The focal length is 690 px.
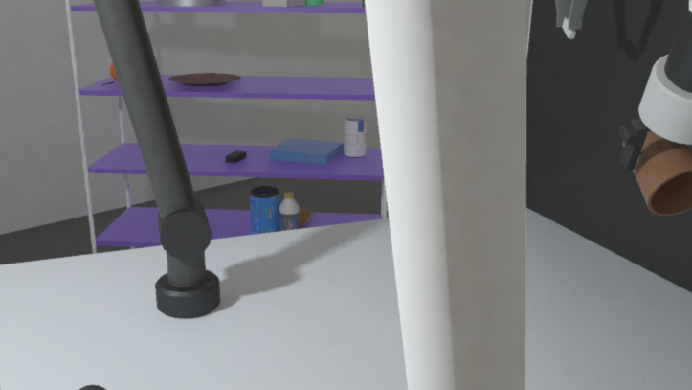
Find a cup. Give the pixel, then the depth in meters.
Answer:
(666, 166), 0.732 meters

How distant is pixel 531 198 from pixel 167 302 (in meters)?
0.677

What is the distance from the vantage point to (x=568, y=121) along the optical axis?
1.105 metres

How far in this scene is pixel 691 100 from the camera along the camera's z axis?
0.661 metres

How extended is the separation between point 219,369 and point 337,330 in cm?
15.0

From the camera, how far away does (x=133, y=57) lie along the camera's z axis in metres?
0.724

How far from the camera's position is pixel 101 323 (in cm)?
80.2

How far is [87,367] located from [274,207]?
4.544ft

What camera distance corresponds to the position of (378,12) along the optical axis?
26.5cm

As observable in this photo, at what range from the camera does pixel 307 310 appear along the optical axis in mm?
843

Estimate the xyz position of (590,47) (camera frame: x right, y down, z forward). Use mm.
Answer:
(360, -218, 1043)

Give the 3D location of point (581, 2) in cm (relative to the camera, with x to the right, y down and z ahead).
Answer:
(28.2, -23.1, 84.6)

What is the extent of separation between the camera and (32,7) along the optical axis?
2.640 m

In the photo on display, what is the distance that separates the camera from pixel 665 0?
0.908m
